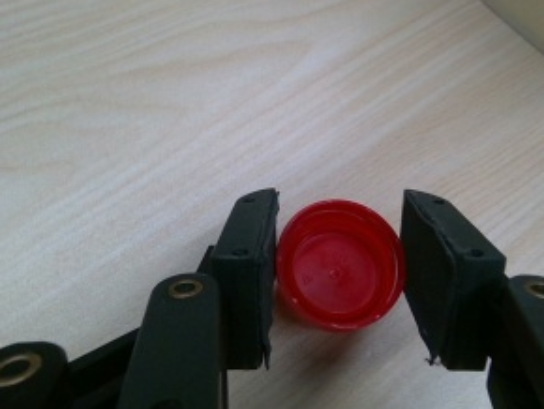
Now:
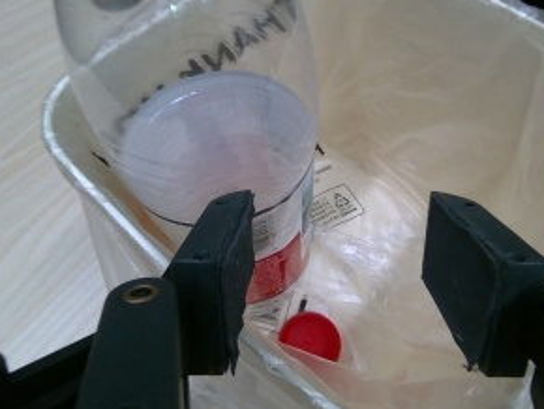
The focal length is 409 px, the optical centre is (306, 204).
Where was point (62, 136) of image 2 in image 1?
out of view
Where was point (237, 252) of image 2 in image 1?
on the gripper
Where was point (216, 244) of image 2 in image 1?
on the gripper
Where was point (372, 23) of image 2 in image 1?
out of view
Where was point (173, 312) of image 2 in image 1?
on the gripper
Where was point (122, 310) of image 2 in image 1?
on the gripper
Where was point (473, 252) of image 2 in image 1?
on the gripper
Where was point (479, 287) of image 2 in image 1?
on the gripper
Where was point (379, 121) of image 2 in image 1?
out of view
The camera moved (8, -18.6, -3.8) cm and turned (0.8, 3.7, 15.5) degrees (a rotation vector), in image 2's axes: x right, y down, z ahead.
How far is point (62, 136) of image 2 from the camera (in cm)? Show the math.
Match in image 1: out of view, so can't triangulate
Depth ≈ 12.0 cm
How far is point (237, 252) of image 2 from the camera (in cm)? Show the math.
Match in image 1: it moves with the camera, so can't triangulate
Depth ≈ 8.1 cm
